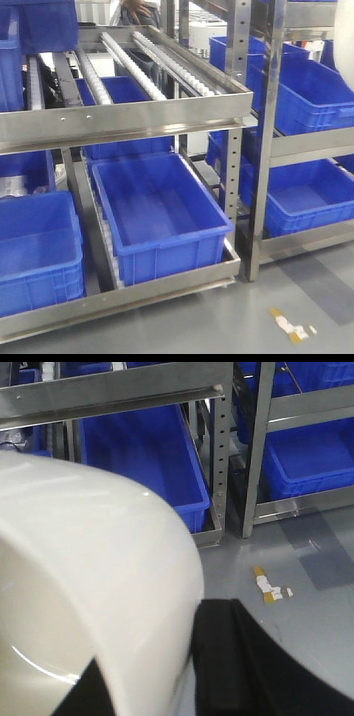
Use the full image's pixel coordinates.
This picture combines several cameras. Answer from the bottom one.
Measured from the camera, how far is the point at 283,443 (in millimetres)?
1528

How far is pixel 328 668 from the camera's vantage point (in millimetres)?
1175

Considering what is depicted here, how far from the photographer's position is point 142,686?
0.264 feet

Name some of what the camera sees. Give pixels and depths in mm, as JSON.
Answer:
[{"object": "white bin", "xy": [69, 576], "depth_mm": 74}]

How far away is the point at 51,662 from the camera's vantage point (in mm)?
170

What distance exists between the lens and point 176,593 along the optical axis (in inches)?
3.85

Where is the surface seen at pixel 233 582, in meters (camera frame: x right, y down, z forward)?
(0.202, 0.154, 1.308)

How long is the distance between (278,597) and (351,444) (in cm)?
81.0

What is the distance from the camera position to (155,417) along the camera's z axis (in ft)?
4.419

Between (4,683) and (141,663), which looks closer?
(141,663)

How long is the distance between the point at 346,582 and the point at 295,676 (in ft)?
4.029

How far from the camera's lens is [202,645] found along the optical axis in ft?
0.288

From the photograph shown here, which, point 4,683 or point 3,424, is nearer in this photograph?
point 4,683

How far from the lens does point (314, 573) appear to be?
1.229 meters

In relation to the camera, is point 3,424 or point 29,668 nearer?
point 29,668

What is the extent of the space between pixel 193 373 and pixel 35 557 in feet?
2.368

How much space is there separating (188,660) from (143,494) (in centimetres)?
5.0

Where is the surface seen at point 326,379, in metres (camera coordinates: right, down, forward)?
(0.415, -0.440, 0.998)
